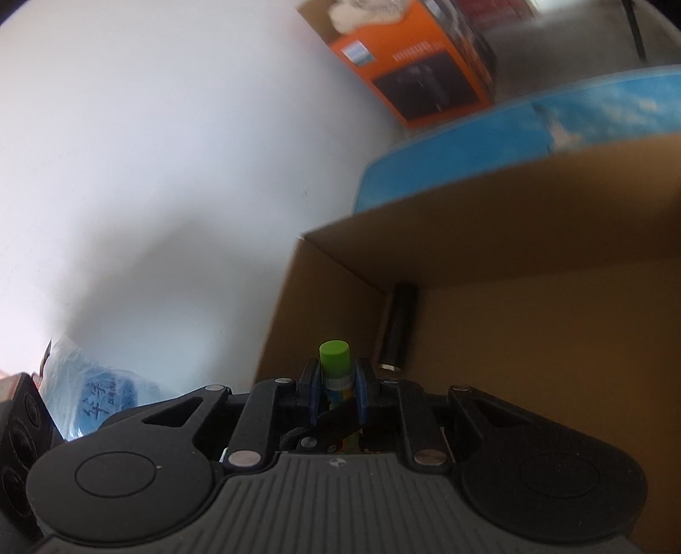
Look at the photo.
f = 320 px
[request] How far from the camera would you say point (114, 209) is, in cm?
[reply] about 58.4cm
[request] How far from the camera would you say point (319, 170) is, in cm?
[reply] about 100.2cm
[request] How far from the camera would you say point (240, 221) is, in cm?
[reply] about 81.6cm
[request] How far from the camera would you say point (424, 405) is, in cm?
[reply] about 7.9cm
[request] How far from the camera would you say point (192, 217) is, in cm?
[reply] about 72.3cm
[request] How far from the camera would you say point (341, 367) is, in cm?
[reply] about 13.1cm
